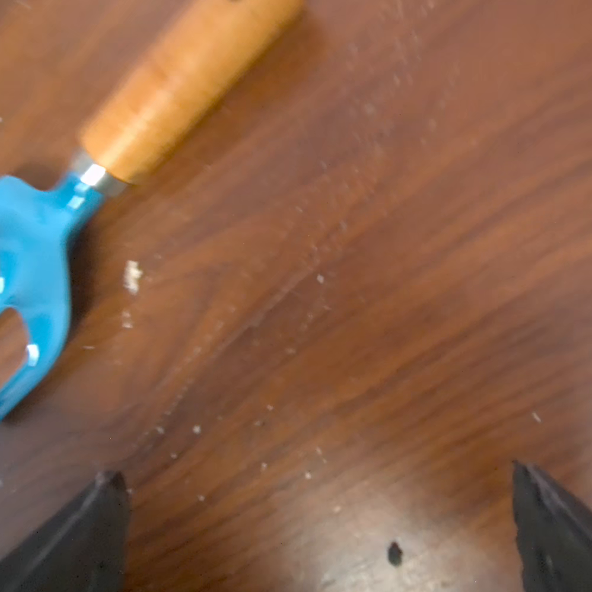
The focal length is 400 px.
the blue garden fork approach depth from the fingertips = 2.9 inches
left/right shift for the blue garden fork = 0.8 inches left
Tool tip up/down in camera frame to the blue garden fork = Up
